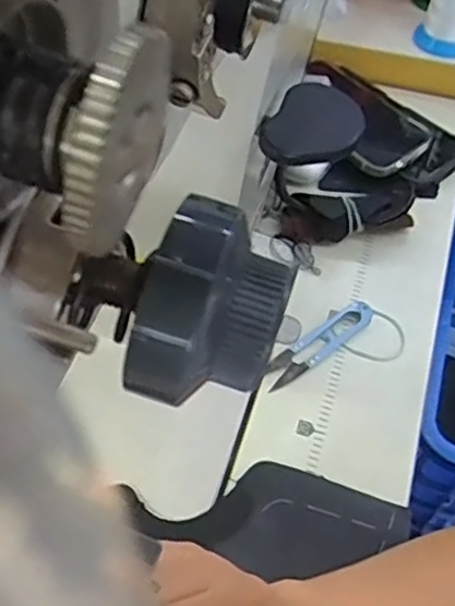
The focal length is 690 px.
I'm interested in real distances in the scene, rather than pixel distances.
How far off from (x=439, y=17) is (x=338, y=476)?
453 millimetres

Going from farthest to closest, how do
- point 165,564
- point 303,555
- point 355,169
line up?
point 355,169 > point 303,555 > point 165,564

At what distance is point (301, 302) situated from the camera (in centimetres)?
53.8

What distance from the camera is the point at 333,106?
347 millimetres

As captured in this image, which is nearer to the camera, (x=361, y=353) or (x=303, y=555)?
(x=303, y=555)

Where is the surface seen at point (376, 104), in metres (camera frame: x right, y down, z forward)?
(0.135, -0.179, 0.631)

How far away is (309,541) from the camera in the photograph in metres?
0.42

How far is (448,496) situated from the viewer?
2.339 ft

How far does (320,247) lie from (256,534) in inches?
9.38

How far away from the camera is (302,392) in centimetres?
48.4

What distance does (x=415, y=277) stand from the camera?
1.817ft

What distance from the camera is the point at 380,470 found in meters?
0.45

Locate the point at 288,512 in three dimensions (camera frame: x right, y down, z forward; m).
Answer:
(0.038, 0.130, 0.427)

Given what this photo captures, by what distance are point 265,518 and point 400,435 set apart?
4.41 inches

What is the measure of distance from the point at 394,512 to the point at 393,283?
189 mm

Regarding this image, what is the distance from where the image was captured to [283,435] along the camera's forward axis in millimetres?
463

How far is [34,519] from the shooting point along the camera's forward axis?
38.4cm

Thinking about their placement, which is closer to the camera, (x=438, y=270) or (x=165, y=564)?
(x=165, y=564)

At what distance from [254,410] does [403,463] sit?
104mm

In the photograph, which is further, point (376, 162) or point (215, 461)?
point (376, 162)

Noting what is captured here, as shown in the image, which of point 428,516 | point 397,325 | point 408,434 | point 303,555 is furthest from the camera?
point 428,516

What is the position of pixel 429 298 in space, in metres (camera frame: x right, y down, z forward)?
(0.155, -0.003, 0.536)

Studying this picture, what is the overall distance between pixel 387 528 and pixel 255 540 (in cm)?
8.2
